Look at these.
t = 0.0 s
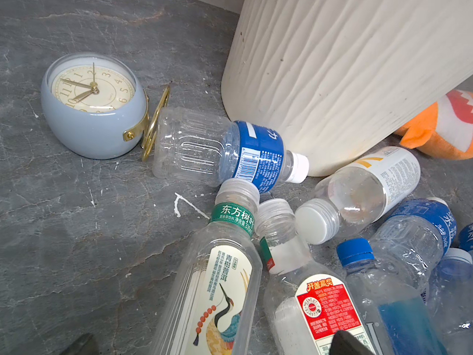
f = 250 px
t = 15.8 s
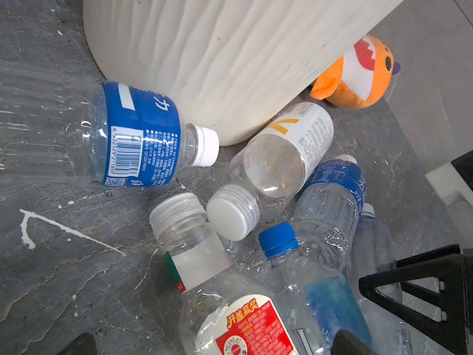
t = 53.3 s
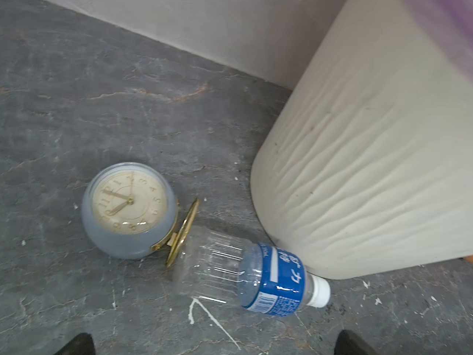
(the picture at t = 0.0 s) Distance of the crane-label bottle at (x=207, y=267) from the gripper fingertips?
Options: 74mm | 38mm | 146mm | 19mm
74mm

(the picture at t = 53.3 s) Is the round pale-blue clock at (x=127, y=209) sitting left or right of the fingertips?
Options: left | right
left

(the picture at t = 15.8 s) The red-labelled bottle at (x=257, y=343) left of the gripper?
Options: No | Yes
No

